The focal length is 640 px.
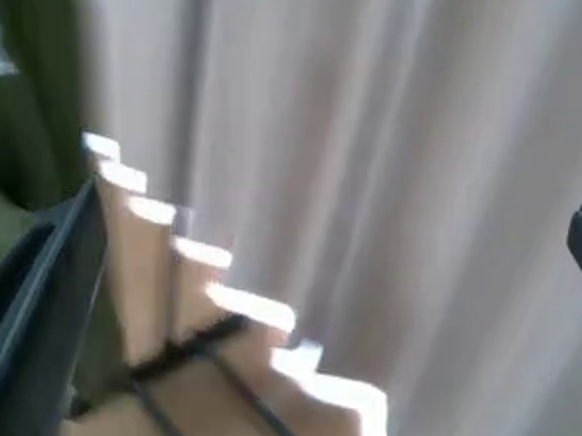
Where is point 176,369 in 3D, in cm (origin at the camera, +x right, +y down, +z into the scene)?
(-20.1, 27.0, 113.0)

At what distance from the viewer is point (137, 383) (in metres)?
1.102

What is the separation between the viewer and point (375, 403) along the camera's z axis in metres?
1.119

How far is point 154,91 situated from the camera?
1204 millimetres

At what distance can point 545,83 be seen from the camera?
0.719m

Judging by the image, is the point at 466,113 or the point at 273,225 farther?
the point at 273,225

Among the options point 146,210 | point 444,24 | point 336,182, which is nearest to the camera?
point 444,24

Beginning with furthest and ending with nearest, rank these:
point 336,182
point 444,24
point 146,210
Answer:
point 146,210
point 336,182
point 444,24

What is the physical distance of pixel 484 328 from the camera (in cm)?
87.5

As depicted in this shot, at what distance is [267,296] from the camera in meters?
1.194

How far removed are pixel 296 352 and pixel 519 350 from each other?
1.443 feet

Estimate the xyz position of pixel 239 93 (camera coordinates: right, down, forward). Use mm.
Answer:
(-83, -204, 1070)

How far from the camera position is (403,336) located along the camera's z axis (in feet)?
3.384

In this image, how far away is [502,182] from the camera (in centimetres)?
78.9

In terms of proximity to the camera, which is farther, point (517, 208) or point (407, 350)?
point (407, 350)

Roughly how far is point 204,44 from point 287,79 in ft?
0.628

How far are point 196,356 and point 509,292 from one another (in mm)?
586

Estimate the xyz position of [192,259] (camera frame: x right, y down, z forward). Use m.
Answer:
(-0.202, 0.086, 1.331)

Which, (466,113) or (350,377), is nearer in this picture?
(466,113)

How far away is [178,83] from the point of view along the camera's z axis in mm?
1076

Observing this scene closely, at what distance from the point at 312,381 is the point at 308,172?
395 millimetres

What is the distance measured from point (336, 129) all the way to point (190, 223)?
1.500 ft

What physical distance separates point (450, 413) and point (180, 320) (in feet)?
1.718
